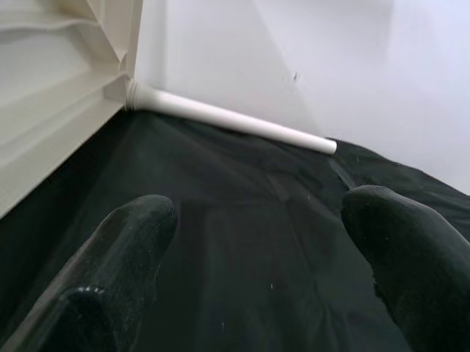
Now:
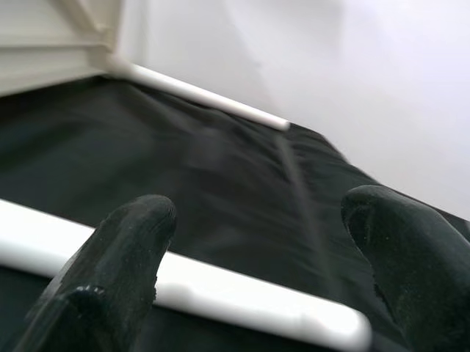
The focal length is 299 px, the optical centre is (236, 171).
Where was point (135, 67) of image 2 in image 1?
[157, 93]
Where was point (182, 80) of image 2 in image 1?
[209, 101]
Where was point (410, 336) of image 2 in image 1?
on the gripper
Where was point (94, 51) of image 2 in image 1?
[112, 83]
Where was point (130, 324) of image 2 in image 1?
on the gripper
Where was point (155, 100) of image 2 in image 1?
[194, 138]
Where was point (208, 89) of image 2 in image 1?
[239, 109]
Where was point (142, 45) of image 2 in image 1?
[160, 65]
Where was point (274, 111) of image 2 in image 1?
[313, 128]
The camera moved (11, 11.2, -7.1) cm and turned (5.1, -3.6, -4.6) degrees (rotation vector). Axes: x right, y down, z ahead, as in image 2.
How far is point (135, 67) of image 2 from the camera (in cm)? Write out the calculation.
Match in image 1: (157, 93)
Lens distortion: small
With the camera's turn undone = (157, 93) rotated by (-5.1, 3.6, 4.6) degrees = (183, 117)
Disparity in y = 117 - 67 = 50 px
Pixels from centre = 117 - 171 = -54 px
Depth = (focal length * move down - pixels from centre * move ahead) / disparity = (299 * 11.2 - (-54) * (-7.1)) / 50 = (3348.8 - 383.4) / 50 = 2965.4 / 50 = 59.3 cm
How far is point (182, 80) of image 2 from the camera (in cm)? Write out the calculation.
Match in image 1: (209, 101)
Lens distortion: small
With the camera's turn undone = (209, 101) rotated by (-5.1, 3.6, 4.6) degrees = (233, 128)
Disparity in x = 233 - 182 = 51 px
Pixels from centre = 233 - 236 = -3 px
Depth = (focal length * move right - pixels from centre * move ahead) / disparity = (299 * 11 - (-3) * (-7.1)) / 51 = (3289 - 21.3) / 51 = 3267.7 / 51 = 64.1 cm
